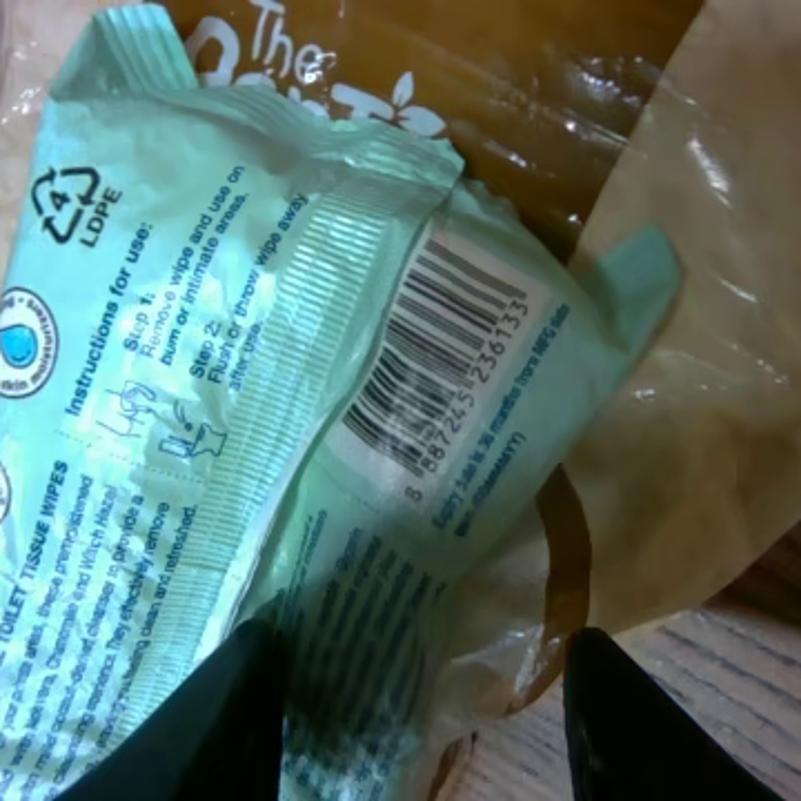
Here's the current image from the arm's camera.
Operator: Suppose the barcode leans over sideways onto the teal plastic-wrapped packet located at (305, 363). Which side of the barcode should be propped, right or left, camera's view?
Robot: left
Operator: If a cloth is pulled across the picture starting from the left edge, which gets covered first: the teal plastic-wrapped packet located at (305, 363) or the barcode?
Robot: the teal plastic-wrapped packet
